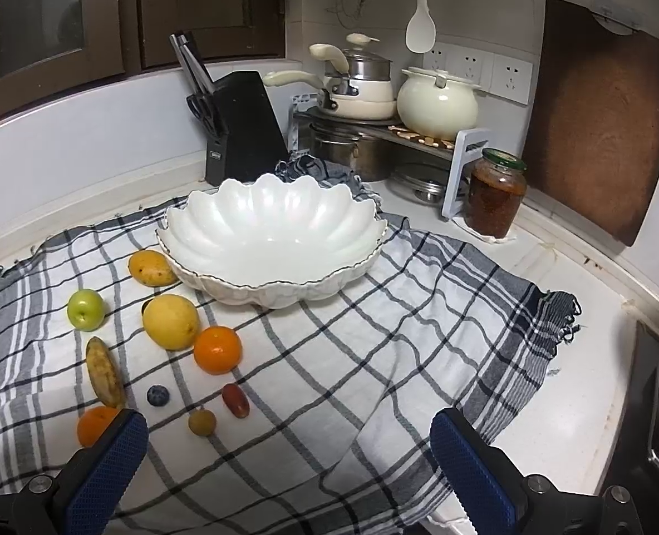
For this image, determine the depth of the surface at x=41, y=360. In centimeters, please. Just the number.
27.8
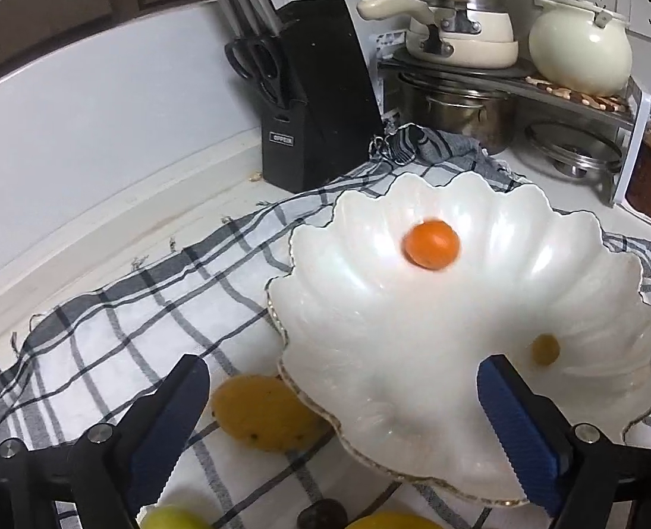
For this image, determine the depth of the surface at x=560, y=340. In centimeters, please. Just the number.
24.4
